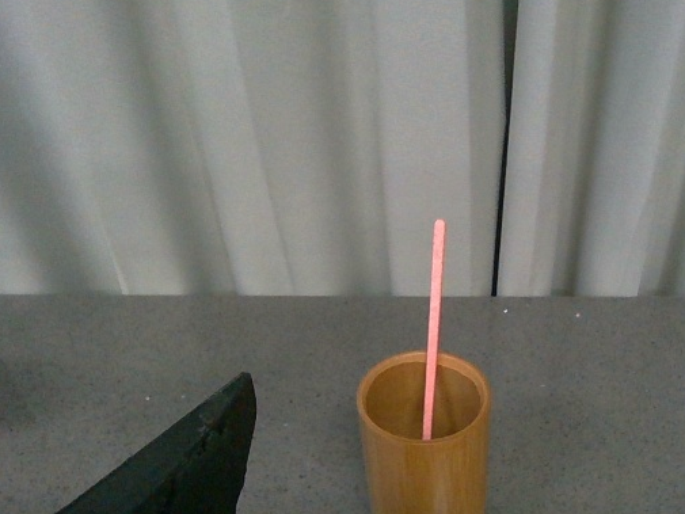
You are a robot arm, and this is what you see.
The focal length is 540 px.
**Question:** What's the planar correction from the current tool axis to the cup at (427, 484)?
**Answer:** Shift 5 mm to the left and 190 mm down.

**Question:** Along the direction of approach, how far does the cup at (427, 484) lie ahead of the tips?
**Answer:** 128 mm more.

